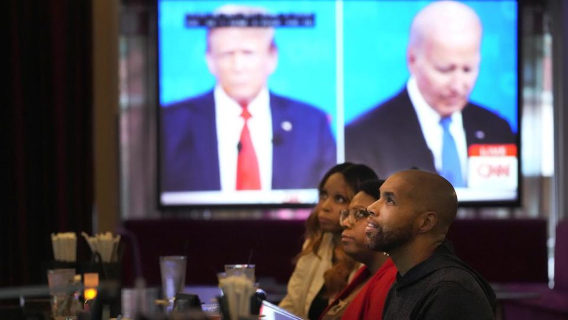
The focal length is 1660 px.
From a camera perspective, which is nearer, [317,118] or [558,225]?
[558,225]

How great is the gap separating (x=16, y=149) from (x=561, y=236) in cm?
379

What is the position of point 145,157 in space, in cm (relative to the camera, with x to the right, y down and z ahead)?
(-99, -2, 1189)

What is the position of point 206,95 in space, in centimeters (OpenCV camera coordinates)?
(-53, -45, 1152)

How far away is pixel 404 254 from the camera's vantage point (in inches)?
158

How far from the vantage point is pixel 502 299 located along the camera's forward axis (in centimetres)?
949

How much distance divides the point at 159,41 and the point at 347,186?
5.18 m

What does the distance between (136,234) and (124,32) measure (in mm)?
1654

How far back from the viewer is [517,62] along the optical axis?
450 inches

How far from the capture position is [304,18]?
11.5 meters

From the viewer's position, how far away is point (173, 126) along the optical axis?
11531 millimetres

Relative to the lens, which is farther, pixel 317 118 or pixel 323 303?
pixel 317 118

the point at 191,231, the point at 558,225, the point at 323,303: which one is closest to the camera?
the point at 323,303

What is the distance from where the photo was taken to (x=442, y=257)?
12.8 feet

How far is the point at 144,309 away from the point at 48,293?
139 inches

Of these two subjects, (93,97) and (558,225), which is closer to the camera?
(558,225)

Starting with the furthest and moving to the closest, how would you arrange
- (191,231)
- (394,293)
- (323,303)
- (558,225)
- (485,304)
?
1. (191,231)
2. (558,225)
3. (323,303)
4. (394,293)
5. (485,304)

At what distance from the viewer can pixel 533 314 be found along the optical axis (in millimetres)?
8648

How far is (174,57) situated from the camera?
11.5 metres

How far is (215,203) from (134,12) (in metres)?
1.53

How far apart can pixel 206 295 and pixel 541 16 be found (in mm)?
6054

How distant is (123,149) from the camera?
11.9 m

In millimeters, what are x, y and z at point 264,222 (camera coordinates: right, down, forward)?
(-127, 413, 11008)
